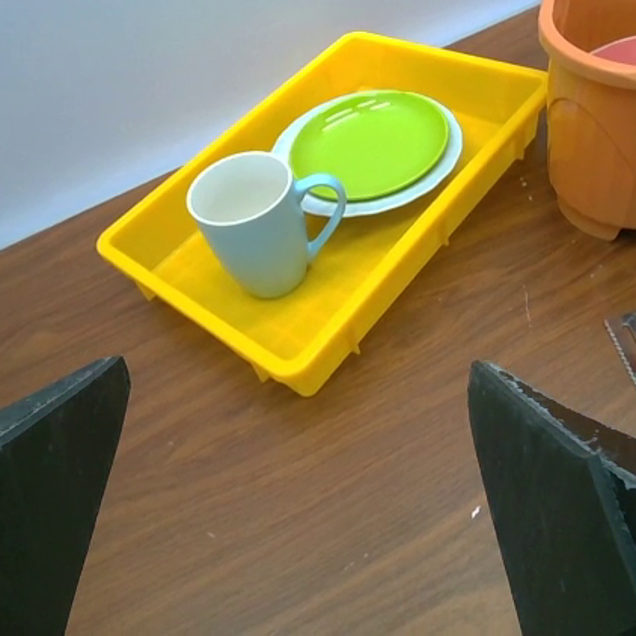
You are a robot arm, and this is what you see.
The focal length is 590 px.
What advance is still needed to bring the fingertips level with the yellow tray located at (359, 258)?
Around 27.4 cm
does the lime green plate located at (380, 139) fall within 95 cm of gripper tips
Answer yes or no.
Yes
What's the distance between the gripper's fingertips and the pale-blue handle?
Around 31.1 cm
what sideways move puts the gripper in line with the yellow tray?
Right 3.8 cm
